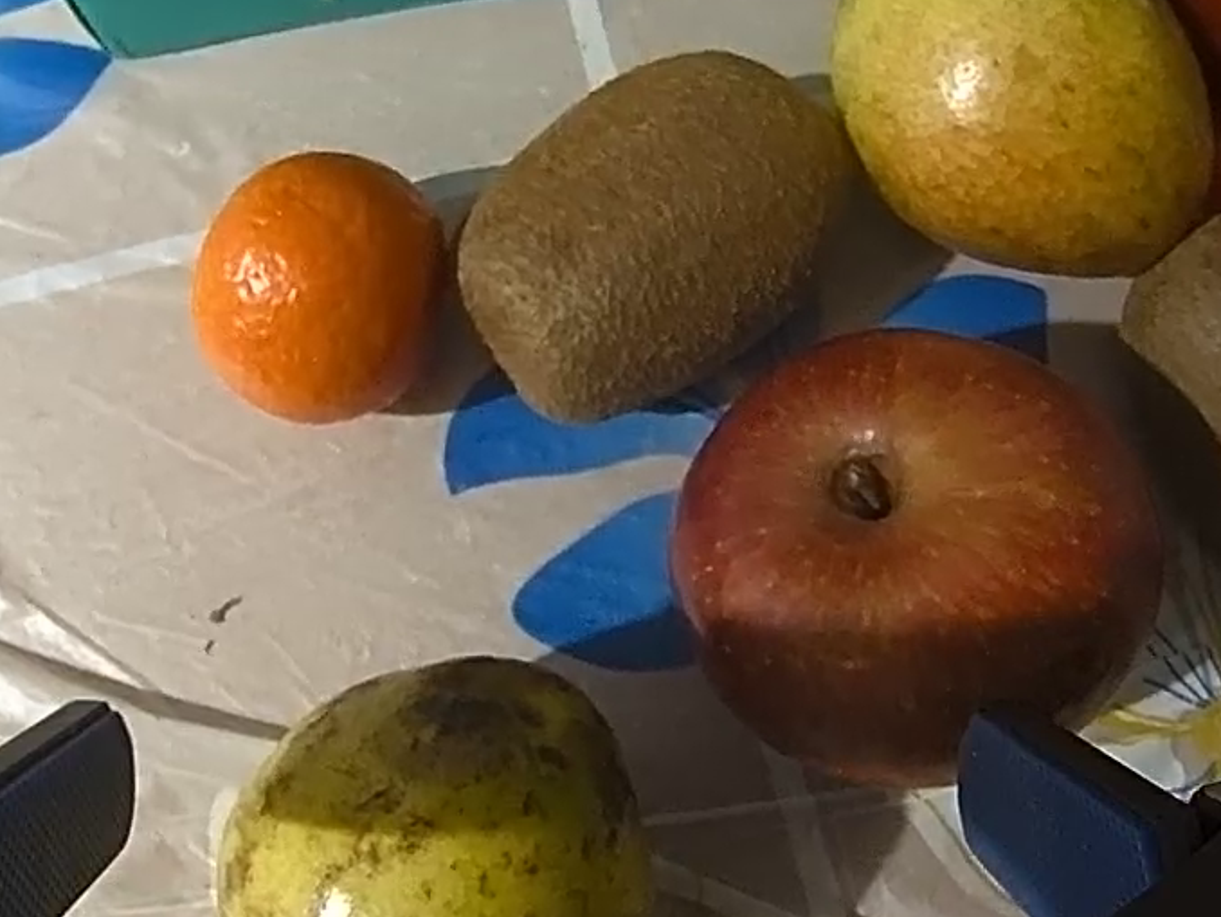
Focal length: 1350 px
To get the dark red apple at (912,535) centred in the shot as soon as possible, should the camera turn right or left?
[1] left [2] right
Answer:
[2] right
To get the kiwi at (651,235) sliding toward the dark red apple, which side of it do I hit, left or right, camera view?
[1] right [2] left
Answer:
[2] left
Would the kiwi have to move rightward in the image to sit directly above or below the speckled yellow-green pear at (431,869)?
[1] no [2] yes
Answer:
[1] no
